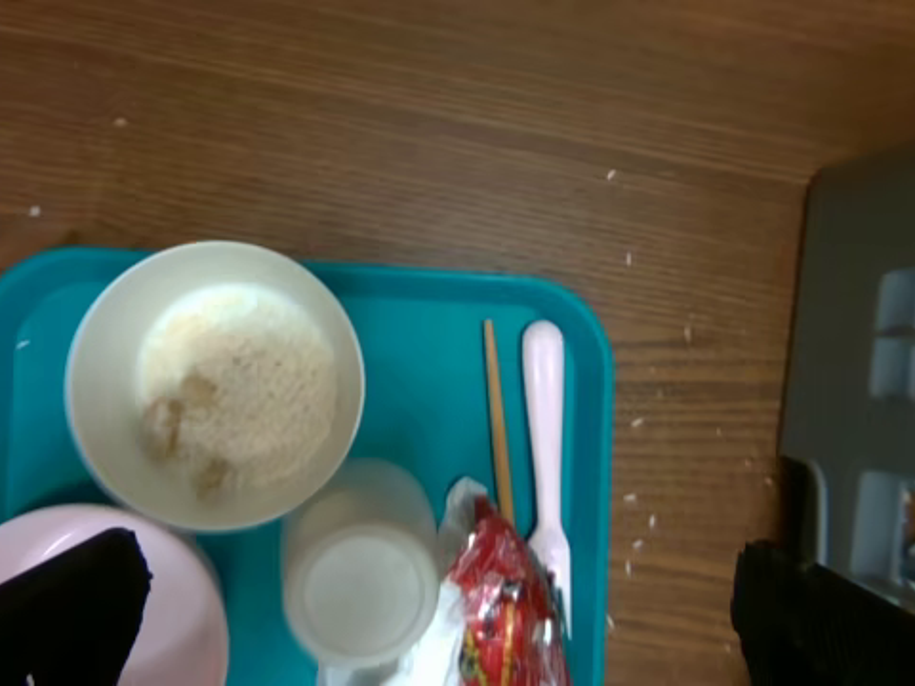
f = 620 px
| the small white bowl @ (197, 265) L-R distance from jaws (meters; positive means right) | -0.107 |
| the small white bowl @ (197, 265) range from camera (meters) | 0.270 |
